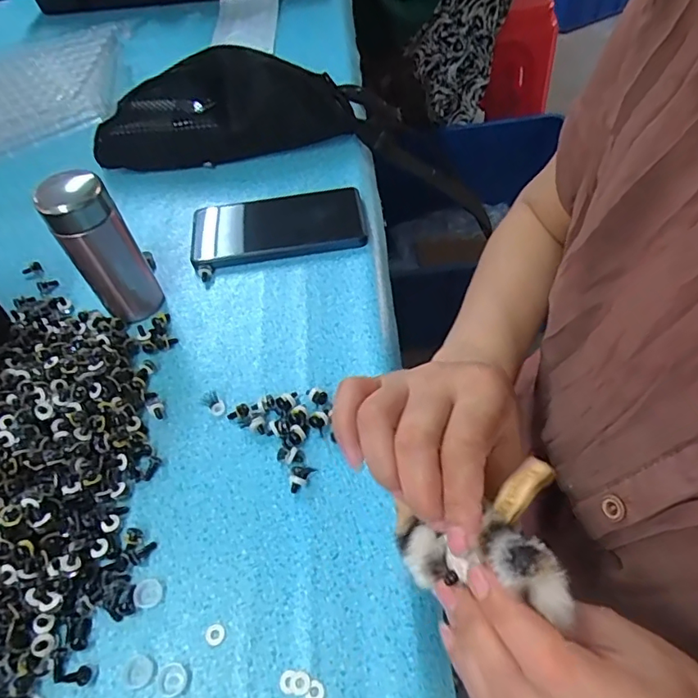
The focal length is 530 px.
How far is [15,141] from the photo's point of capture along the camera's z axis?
54.7cm

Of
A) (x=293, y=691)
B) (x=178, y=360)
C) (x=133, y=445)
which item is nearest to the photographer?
(x=293, y=691)

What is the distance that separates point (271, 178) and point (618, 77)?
1.233 feet

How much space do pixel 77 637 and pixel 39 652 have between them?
2.1 cm

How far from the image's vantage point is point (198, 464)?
1.254ft

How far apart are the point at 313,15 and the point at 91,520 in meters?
0.859

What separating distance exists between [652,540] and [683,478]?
3.4cm

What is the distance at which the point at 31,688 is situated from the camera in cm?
30.4

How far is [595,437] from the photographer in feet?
0.917

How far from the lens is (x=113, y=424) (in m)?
0.386

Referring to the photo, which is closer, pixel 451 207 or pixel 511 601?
pixel 511 601

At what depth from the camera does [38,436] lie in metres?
0.370

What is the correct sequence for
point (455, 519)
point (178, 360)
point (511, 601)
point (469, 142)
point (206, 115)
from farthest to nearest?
point (469, 142), point (206, 115), point (178, 360), point (455, 519), point (511, 601)

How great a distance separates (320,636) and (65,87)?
60.4cm

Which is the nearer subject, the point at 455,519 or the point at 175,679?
the point at 455,519

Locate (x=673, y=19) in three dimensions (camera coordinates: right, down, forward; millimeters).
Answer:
(143, -146, 232)

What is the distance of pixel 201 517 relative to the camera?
0.360m

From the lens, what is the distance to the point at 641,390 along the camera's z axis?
25.8 cm

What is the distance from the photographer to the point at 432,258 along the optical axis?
1.492m

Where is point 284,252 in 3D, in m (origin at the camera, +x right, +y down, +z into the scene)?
(-0.061, -0.091, 0.496)

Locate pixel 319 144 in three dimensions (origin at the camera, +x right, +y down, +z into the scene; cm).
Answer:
(-3.3, -23.2, 59.6)

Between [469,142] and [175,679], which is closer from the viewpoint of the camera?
[175,679]

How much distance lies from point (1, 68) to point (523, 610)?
29.46 inches
